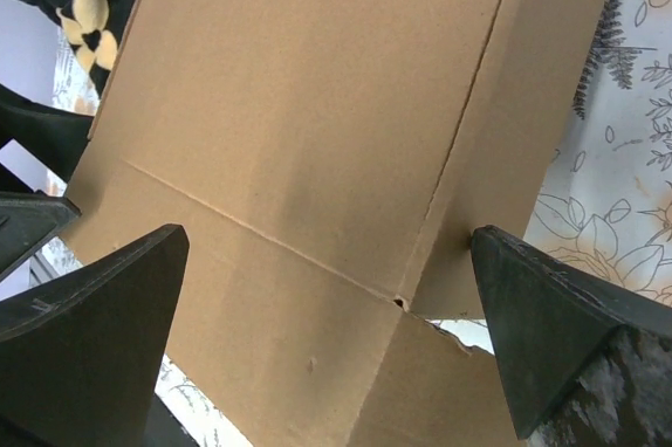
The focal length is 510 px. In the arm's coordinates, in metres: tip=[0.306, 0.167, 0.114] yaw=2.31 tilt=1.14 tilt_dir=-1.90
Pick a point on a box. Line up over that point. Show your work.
Box: pixel (335, 108)
Going straight down, the gripper lands at: (345, 232)
Gap right in the image ≈ -0.011 m
Gap up in the image ≈ 0.040 m
Image right, in the arm's axes = (cos(yaw), sin(yaw)) = (cos(2.31), sin(2.31)) = (-0.674, 0.739)
Image up, in the arm's axes = (-sin(yaw), cos(yaw)) = (-0.739, -0.674)
Move = gap right × image right + gap up × image up = -0.011 × (-0.674, 0.739) + 0.040 × (-0.739, -0.674) = (-0.022, -0.035) m
New position = tip + move = (0.306, 0.167) + (-0.022, -0.035) = (0.284, 0.132) m
Distance to move = √((-0.022)² + (-0.035)²) = 0.041 m
Lined up already (within 0.02 m)? 0.041 ≥ 0.02, so no
